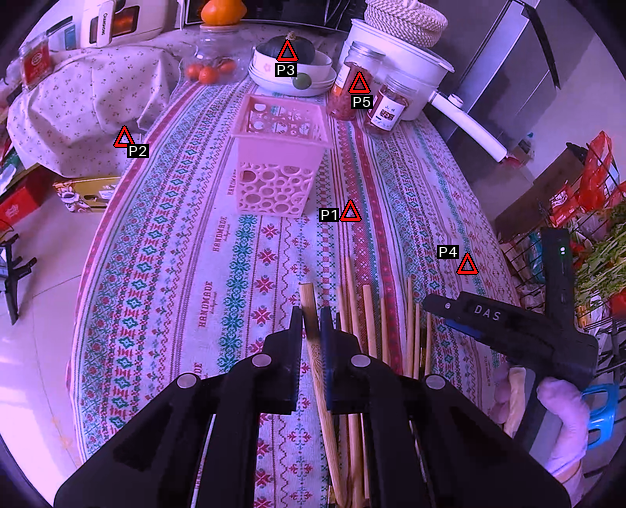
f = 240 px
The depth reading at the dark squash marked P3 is 32.0 centimetres.
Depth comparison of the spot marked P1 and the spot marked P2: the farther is the spot marked P2.
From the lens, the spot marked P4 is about 30.7 centimetres away.
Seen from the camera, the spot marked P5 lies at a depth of 32.7 centimetres.
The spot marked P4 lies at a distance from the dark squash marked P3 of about 47.6 centimetres.
